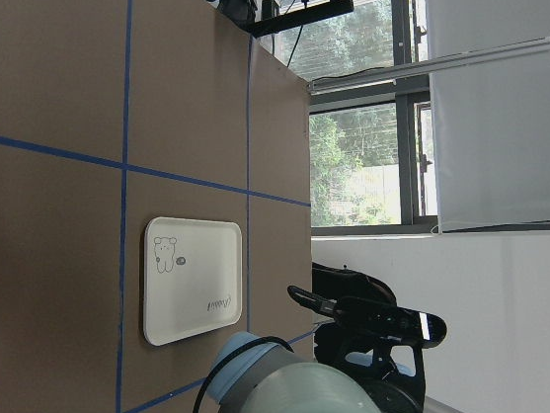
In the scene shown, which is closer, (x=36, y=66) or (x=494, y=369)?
(x=36, y=66)

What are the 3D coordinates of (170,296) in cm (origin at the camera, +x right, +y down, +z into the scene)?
(-19.0, 16.4, 83.8)

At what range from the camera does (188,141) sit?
91.4cm

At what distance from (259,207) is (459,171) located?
1.631m

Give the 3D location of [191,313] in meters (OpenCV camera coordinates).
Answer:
(-0.161, 0.206, 0.888)

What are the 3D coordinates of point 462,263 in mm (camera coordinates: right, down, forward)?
(935, 283, 2264)

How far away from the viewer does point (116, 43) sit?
29.73 inches

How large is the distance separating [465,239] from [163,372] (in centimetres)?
185.7

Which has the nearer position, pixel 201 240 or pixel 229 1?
pixel 201 240

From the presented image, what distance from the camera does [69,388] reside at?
0.644 meters

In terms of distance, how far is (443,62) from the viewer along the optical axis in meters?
1.313

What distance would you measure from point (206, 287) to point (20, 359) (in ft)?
1.312

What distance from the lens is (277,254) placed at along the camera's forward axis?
1236mm

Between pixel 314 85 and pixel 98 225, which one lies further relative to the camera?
pixel 314 85

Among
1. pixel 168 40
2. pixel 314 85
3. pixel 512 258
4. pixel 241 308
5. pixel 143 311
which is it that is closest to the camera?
pixel 143 311

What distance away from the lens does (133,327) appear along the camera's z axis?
0.759 meters

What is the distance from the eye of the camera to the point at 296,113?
139.7 cm

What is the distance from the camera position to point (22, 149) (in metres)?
0.601

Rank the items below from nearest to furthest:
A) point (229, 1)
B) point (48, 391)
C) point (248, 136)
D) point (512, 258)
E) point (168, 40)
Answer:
point (48, 391), point (168, 40), point (248, 136), point (229, 1), point (512, 258)

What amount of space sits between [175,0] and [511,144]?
1.987 m

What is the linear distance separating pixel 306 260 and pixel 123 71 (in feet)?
2.702

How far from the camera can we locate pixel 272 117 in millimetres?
1247

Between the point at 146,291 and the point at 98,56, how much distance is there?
1.273 ft
